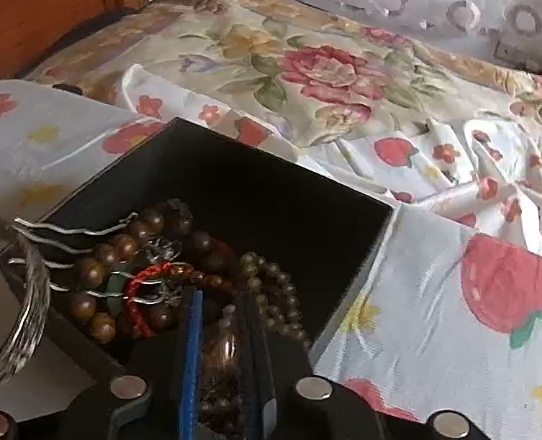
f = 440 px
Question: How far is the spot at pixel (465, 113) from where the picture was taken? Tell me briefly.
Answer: The camera is separated from the spot at pixel (465, 113) by 0.901 m.

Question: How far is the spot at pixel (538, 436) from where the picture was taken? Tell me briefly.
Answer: The camera is separated from the spot at pixel (538, 436) by 0.175 m.

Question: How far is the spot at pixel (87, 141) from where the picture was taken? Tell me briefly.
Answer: The camera is separated from the spot at pixel (87, 141) by 0.309 m.

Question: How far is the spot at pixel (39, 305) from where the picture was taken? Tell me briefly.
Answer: The camera is separated from the spot at pixel (39, 305) by 0.108 m.

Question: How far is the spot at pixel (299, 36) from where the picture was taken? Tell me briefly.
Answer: The camera is separated from the spot at pixel (299, 36) by 1.101 m.

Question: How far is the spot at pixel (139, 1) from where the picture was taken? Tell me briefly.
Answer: The camera is separated from the spot at pixel (139, 1) by 1.979 m.

